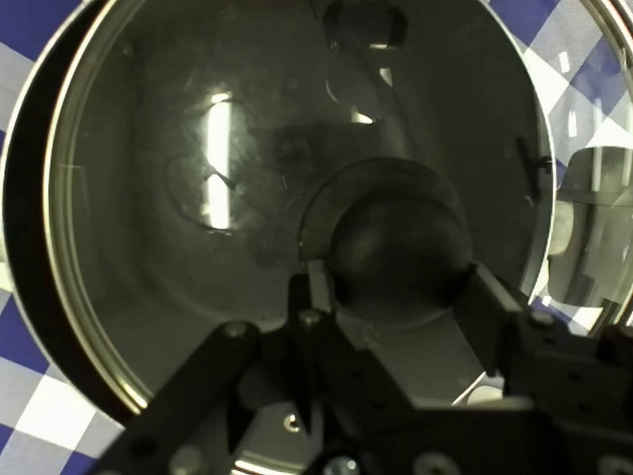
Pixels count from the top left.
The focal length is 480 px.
> Which has more distance from the camera: pixel x=179, y=398 or pixel x=370, y=186?
Pixel x=370, y=186.
> distance camera pixel x=202, y=413
The camera is 0.091 m from pixel x=202, y=413.
> Depth-wise, which is further back, pixel x=324, y=444 or pixel x=505, y=327?
Pixel x=505, y=327 is farther.
> I need to know: is pixel x=43, y=302 over 0.1 m from the camera? Answer yes or no.
Yes
> Work out how far pixel x=324, y=444 is from pixel x=179, y=398.
Around 0.034 m, point to point.
> Depth reading at pixel x=411, y=323?
The camera is 0.161 m from pixel x=411, y=323.
